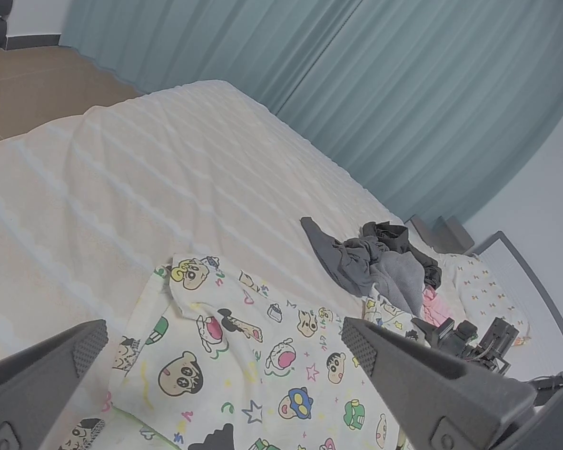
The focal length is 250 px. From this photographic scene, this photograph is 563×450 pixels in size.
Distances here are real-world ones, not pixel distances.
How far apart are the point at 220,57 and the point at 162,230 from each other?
1369 millimetres

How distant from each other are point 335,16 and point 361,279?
136.0 centimetres

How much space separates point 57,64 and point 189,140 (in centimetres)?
151.5

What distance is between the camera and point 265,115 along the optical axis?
1.067 metres

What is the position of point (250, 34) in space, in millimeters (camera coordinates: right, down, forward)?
(-126, -1074, 1149)

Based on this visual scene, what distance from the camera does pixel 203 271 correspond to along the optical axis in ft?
0.913

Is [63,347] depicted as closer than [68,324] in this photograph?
Yes

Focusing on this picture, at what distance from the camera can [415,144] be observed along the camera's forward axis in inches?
58.93

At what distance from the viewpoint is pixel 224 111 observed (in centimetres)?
76.6

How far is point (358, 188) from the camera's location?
125.5cm

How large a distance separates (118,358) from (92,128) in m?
0.371

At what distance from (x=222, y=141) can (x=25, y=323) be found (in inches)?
22.10

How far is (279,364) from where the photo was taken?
0.957ft

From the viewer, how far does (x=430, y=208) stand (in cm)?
181.2

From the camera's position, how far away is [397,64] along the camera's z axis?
1217 mm

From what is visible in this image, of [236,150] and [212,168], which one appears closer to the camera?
[212,168]

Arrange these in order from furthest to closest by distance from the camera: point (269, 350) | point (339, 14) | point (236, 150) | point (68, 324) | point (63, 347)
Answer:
point (339, 14), point (236, 150), point (269, 350), point (68, 324), point (63, 347)

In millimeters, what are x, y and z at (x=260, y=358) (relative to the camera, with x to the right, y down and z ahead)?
(-19, 160, 278)

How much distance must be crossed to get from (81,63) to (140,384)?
199.5 cm

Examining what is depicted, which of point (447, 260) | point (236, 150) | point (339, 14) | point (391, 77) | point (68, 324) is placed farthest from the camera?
point (447, 260)

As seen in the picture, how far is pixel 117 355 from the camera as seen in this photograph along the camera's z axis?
177 mm

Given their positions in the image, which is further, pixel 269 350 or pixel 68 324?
pixel 269 350

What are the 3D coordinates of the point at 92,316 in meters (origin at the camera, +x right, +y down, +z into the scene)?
(-0.169, 0.090, 0.179)
